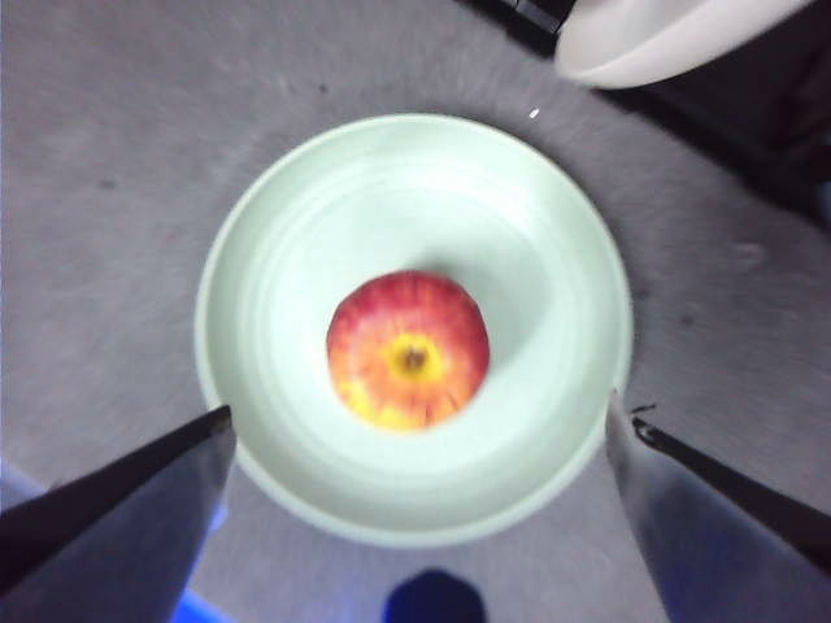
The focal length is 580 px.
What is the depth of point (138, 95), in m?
0.306
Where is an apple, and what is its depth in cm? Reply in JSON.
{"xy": [409, 348], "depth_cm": 22.9}
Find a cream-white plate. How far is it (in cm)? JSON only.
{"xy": [662, 31], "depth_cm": 16.9}
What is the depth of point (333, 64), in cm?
30.4
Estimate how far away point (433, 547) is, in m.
0.294
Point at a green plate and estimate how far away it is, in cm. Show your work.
Position in the image: (300, 221)
Edge pixels: (195, 330), (631, 330)
Apparent span = 631 - 195 = 436 px
Actual span ≈ 20.3 cm
Depth = focal length × actual span / apparent span = 580 × 20.3 / 436 = 27.0 cm
